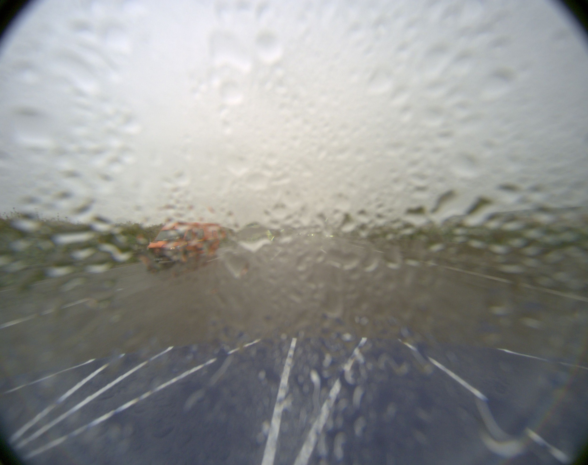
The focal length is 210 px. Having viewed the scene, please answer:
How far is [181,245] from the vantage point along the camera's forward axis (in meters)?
12.3

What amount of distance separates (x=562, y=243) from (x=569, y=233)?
2.01 feet

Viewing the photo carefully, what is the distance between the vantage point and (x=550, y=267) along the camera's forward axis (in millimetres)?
5618

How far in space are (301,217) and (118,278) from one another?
9.61 m

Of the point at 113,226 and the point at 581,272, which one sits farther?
the point at 113,226

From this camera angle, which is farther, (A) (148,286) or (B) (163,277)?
(B) (163,277)

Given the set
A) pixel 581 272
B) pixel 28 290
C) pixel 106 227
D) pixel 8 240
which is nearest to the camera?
pixel 581 272

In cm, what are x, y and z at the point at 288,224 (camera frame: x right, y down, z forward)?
(-10, -17, 344)

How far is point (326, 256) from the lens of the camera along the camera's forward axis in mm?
13602

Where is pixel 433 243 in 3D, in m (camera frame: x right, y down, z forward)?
(7.22, 0.46, 10.80)

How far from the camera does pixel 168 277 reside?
868cm

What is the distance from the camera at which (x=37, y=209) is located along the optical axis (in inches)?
582

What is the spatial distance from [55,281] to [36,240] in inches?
272

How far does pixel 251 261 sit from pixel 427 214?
425 inches

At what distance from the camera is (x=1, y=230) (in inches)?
475

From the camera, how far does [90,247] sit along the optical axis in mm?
15498

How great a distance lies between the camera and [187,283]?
24.0ft

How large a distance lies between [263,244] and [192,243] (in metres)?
16.7

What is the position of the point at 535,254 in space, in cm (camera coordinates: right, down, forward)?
(698, 58, 600)

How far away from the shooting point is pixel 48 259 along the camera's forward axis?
12.2m

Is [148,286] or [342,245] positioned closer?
[148,286]

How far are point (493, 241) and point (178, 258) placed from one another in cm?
1492

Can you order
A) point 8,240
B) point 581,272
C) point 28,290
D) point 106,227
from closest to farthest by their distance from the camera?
point 581,272 → point 28,290 → point 8,240 → point 106,227
